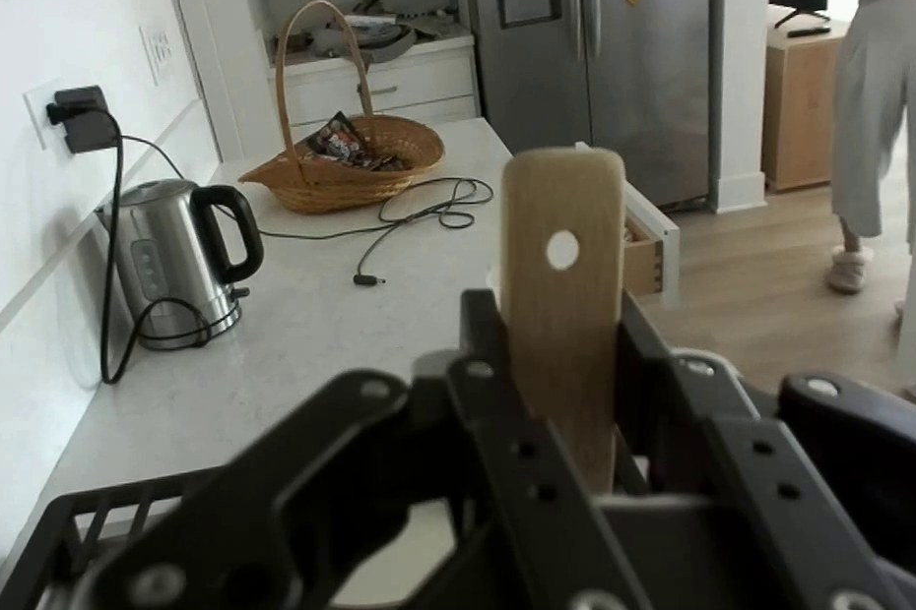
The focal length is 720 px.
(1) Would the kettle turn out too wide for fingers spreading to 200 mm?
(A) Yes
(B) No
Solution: B
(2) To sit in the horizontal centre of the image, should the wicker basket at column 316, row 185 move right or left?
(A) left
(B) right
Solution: B
